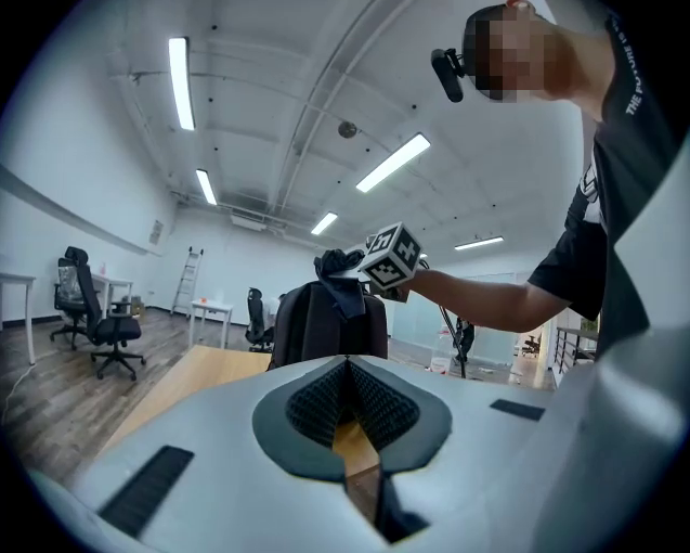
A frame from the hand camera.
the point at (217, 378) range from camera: 47 centimetres
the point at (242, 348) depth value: 263 centimetres
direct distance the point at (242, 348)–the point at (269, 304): 124 centimetres
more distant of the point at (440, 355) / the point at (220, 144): The point at (220, 144)
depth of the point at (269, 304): 235 centimetres
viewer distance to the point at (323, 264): 35 centimetres
